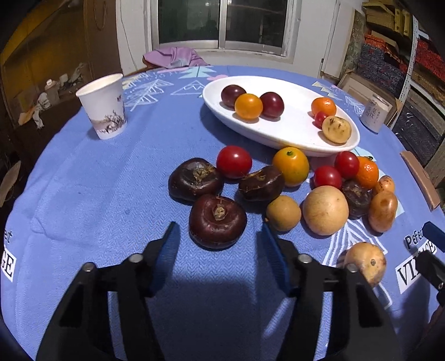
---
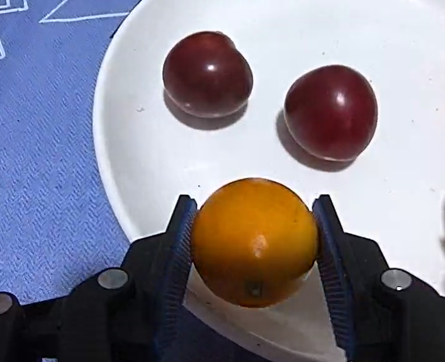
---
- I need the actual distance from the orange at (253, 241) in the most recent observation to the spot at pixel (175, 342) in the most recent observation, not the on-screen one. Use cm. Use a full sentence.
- The segment joining the orange at (253, 241) in the most recent observation and the spot at pixel (175, 342) in the most recent observation has a length of 6.9 centimetres.
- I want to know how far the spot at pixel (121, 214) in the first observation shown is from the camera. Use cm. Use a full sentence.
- The spot at pixel (121, 214) in the first observation shown lies at roughly 13.3 centimetres from the camera.
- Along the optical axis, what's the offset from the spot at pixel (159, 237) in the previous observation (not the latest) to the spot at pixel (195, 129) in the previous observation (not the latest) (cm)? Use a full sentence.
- Measured from the camera, the spot at pixel (195, 129) in the previous observation (not the latest) sits behind the spot at pixel (159, 237) in the previous observation (not the latest) by 9.5 centimetres.
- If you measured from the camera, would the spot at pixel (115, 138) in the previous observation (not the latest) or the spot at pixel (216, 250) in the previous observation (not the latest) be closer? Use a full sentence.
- Between the spot at pixel (216, 250) in the previous observation (not the latest) and the spot at pixel (115, 138) in the previous observation (not the latest), the nearer to the camera turns out to be the spot at pixel (216, 250) in the previous observation (not the latest).
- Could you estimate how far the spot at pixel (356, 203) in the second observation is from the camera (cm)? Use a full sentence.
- The z-distance from the camera to the spot at pixel (356, 203) in the second observation is 16.0 centimetres.
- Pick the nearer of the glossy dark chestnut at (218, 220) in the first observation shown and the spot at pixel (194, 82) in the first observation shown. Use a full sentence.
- Checking the glossy dark chestnut at (218, 220) in the first observation shown against the spot at pixel (194, 82) in the first observation shown, the one with less depth is the glossy dark chestnut at (218, 220) in the first observation shown.
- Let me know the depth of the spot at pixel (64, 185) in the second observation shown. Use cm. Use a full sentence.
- Along the camera's viewing axis, the spot at pixel (64, 185) in the second observation shown is 17.4 centimetres out.
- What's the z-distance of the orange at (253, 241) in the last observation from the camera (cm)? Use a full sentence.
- Seen from the camera, the orange at (253, 241) in the last observation lies at a depth of 10.0 centimetres.
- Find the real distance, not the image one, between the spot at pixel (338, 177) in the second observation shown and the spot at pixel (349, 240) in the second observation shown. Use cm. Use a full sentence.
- The 3D distance between the spot at pixel (338, 177) in the second observation shown and the spot at pixel (349, 240) in the second observation shown comes to 7.6 centimetres.
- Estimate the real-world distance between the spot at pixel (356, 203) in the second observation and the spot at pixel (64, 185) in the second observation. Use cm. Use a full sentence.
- The distance from the spot at pixel (356, 203) in the second observation to the spot at pixel (64, 185) in the second observation is 13.3 centimetres.
